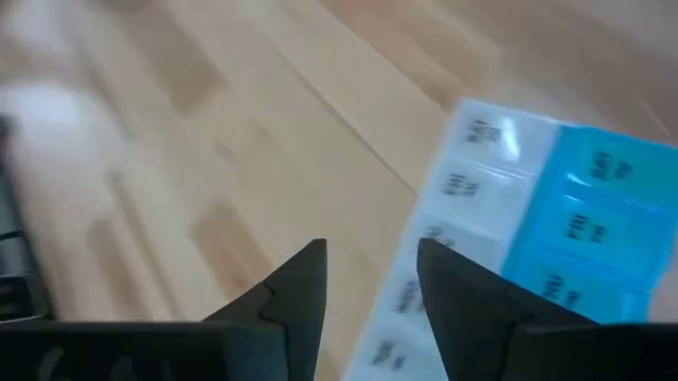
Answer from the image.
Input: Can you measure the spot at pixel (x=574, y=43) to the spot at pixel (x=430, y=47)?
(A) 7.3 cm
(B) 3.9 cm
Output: A
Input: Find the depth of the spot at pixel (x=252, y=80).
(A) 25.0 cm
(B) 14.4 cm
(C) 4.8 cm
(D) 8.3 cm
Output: A
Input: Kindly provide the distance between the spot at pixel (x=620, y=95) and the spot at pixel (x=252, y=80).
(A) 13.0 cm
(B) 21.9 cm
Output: B
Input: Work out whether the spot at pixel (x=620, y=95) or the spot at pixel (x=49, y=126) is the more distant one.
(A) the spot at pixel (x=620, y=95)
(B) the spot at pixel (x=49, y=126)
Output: B
